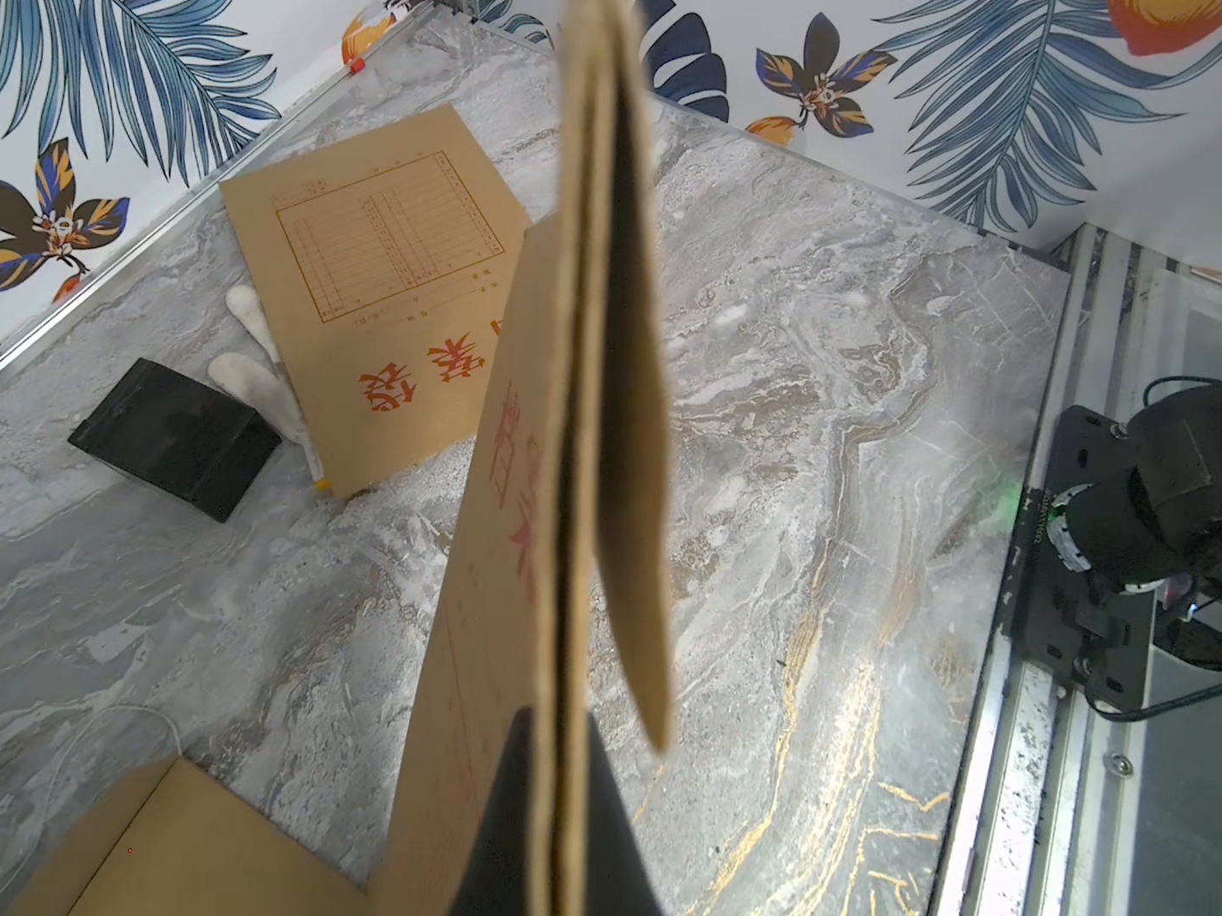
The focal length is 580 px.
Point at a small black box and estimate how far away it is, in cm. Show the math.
Location: (168, 430)
Endpoints: (106, 397), (255, 475)
Apparent size = √((255 − 106)² + (475 − 397)²) = 168 px
Actual size ≈ 11.0 cm
Depth = focal length × actual size ÷ apparent size = 580 × 11.0 ÷ 168 = 38.0 cm
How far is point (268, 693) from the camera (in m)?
0.355
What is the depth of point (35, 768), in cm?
33.4
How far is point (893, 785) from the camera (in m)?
0.342
